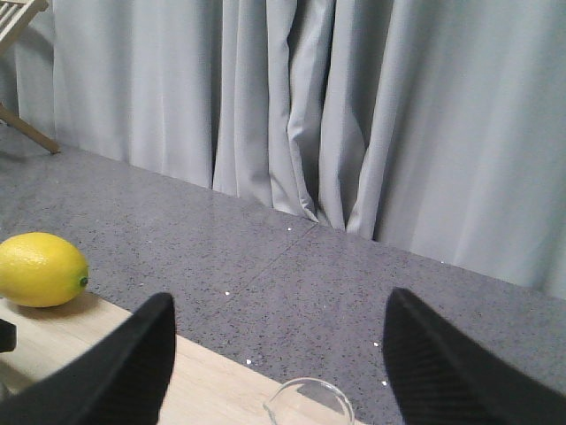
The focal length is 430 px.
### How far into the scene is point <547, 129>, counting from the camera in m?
The depth is 0.486 meters.

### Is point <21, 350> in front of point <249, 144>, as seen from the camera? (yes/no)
yes

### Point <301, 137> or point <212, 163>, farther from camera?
Point <212, 163>, it's more distant.

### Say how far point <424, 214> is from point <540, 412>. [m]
About 0.559 meters.

